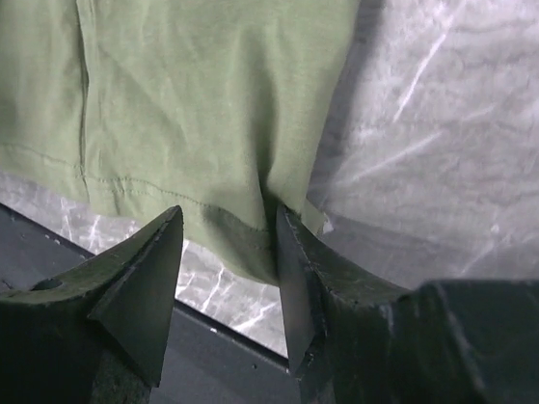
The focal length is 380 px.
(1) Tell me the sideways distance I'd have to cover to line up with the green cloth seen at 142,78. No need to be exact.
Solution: Left 4 cm
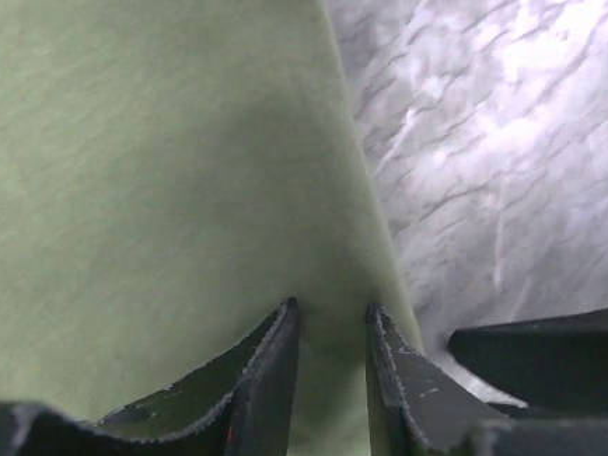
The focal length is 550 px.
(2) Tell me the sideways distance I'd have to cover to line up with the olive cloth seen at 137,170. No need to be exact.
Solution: Left 4 cm
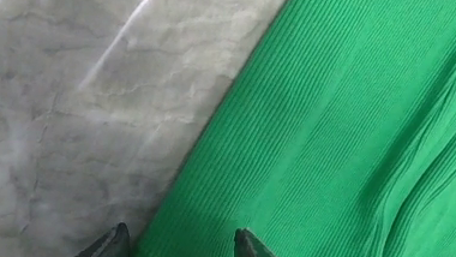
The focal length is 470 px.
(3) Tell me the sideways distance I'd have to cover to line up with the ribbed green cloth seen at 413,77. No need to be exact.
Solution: Right 9 cm
